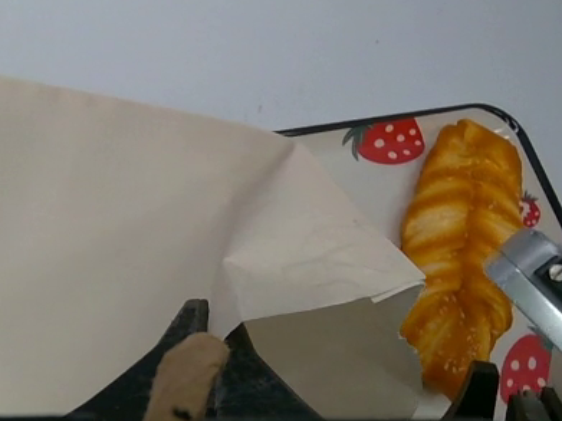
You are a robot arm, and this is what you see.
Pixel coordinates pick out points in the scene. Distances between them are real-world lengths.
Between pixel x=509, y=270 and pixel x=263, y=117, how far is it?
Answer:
0.307 meters.
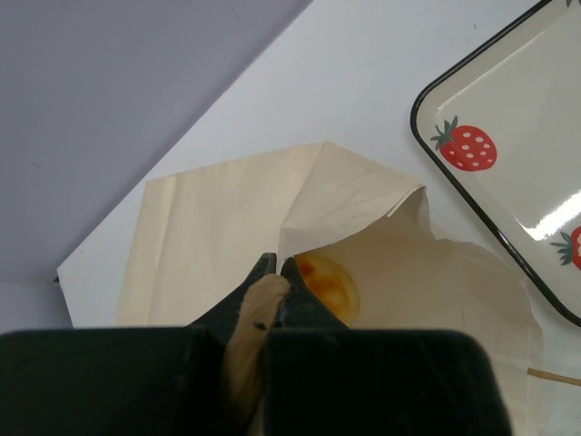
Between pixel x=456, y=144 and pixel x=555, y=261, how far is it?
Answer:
0.131 meters.
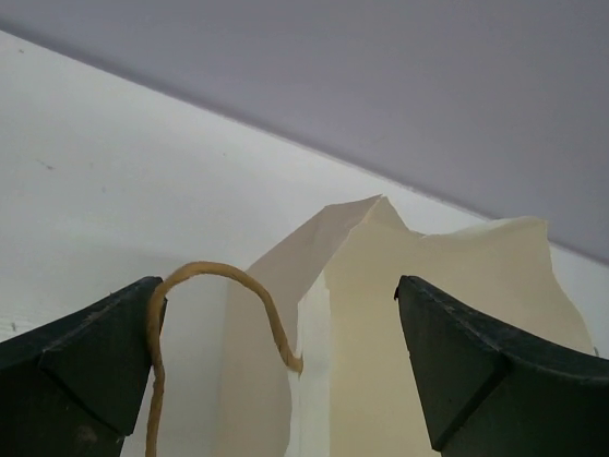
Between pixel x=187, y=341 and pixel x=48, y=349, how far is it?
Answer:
0.368 meters.
